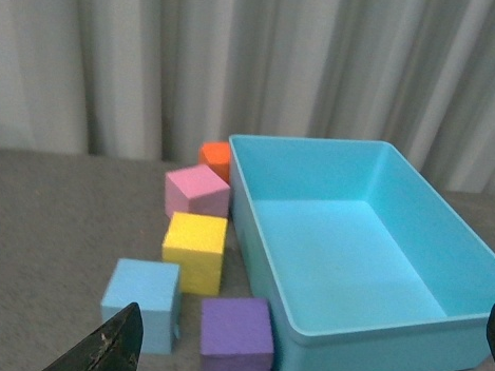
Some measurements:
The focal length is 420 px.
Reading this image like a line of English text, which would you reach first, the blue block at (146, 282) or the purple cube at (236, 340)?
The blue block

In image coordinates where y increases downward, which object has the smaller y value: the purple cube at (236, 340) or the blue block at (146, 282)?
The blue block

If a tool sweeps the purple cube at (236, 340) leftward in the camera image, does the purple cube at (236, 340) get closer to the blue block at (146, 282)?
Yes

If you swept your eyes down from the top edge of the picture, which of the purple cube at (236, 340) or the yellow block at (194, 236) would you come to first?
The yellow block

